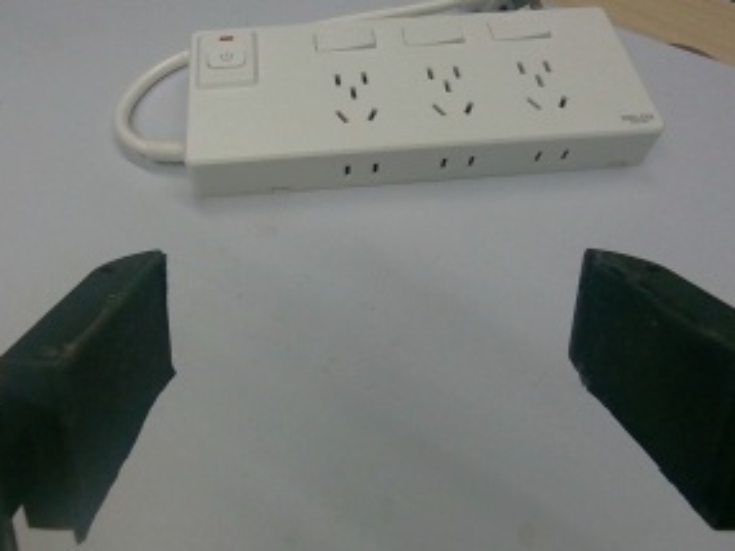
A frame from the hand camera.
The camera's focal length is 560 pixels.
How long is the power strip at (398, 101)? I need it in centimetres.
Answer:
21.1 cm
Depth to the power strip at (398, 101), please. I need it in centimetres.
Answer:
25.4 cm
